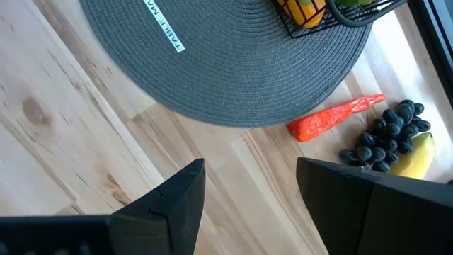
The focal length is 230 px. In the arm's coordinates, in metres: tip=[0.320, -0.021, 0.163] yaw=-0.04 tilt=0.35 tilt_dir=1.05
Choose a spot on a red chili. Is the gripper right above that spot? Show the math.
Red chili: pixel (333, 116)
Where the gripper would land: (216, 135)
Error right in the picture: about 0.146 m
Error up in the picture: about 0.023 m
Picture right, in the arm's axes = (cos(yaw), sin(yaw)) = (cos(-0.04), sin(-0.04)) = (0.999, -0.040)
Picture up, in the arm's axes = (-sin(yaw), cos(yaw)) = (0.040, 0.999)
Move = error right * picture right + error up * picture up = 0.146 * (0.999, -0.040) + 0.023 * (0.040, 0.999) = (0.147, 0.017) m
New position = tip + move = (0.320, -0.021) + (0.147, 0.017) = (0.467, -0.004) m
Length of the move = sqrt(0.147^2 + 0.017^2) = 0.148 m
Lined up (within 0.02 m)? 0.148 >= 0.02, so no
